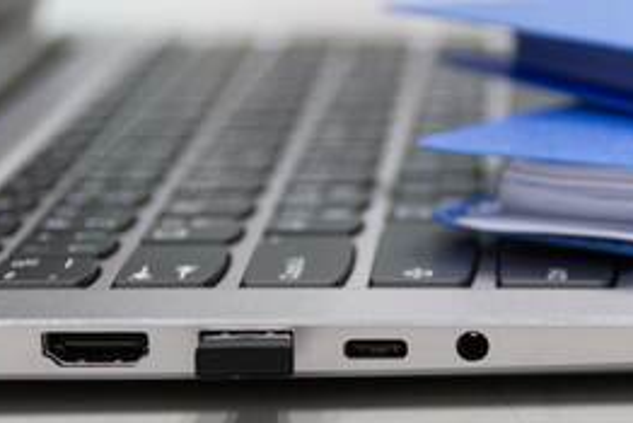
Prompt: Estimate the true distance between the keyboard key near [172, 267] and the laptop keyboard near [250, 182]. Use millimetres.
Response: 77 mm

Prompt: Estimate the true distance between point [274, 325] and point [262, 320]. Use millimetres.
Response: 2 mm

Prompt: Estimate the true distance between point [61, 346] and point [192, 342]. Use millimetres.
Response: 19 mm

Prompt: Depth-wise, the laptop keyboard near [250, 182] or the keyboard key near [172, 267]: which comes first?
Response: the keyboard key

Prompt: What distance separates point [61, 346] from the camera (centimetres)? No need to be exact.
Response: 46 cm

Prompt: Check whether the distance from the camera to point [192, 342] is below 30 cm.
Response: no

